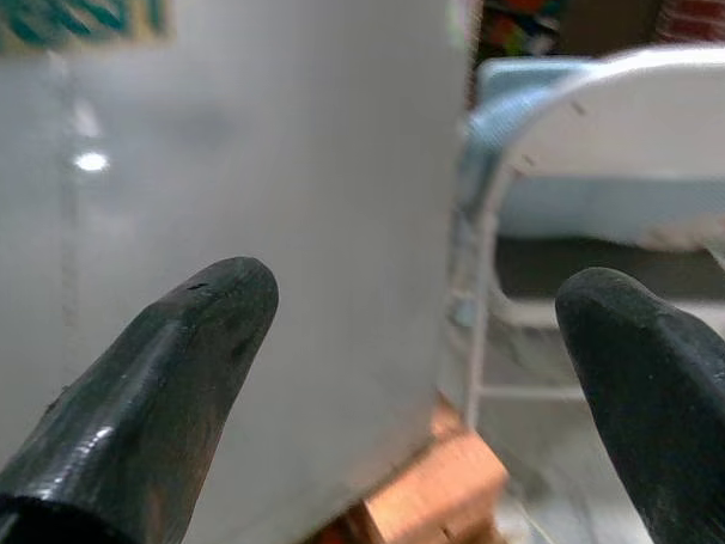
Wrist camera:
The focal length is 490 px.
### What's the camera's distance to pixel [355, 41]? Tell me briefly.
About 325 mm from the camera.

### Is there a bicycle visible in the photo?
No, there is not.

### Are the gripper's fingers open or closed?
They are open.

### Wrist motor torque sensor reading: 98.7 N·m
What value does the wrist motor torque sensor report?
The wrist motor torque sensor reports 98.7 N·m.

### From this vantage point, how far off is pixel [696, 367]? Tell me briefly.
I'd estimate 64 mm.

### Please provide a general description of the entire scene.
Two dark gripper fingers extend into the foreground before a large, smooth, pale grey surface with part of a green and yellowish label at its top. To the right is a white-framed object resembling a chair, with light blue material near it. A brown, box-like object lies low in the scene, and the background is blurred.

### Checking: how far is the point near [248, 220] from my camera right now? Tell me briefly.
Estimated at 346 mm.

